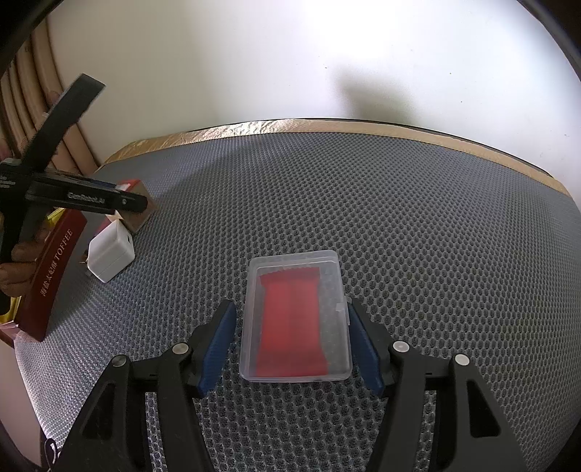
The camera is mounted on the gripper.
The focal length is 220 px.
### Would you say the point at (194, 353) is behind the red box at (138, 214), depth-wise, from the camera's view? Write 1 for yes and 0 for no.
0

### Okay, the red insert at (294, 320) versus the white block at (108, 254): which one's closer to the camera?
The red insert.

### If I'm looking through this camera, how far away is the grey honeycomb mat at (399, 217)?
The camera is 6.6 inches from the grey honeycomb mat at (399, 217).

